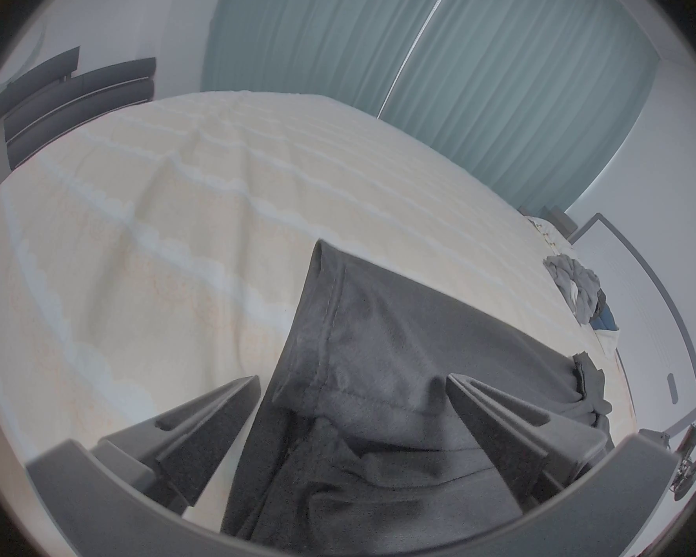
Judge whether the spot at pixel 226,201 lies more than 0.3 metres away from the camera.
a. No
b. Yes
a
